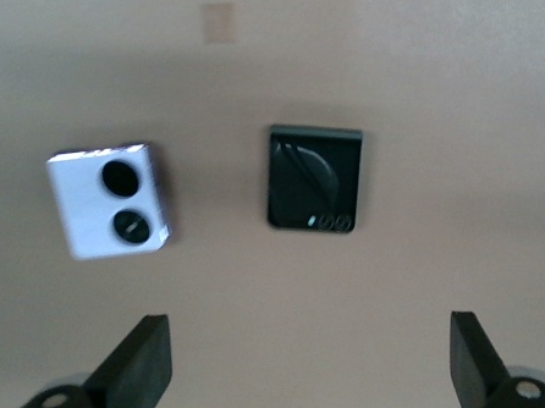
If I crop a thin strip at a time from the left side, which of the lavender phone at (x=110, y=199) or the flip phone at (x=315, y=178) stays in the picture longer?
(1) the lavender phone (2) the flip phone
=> 2
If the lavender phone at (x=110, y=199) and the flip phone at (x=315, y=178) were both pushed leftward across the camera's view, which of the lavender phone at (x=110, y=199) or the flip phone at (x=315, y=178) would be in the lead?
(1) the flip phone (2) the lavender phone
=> 2
